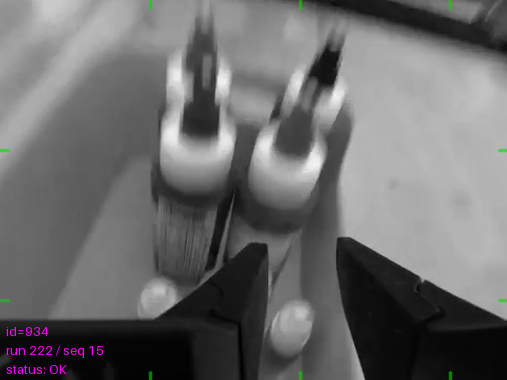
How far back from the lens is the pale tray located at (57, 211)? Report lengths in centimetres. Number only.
16.2
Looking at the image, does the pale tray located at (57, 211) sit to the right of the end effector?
no
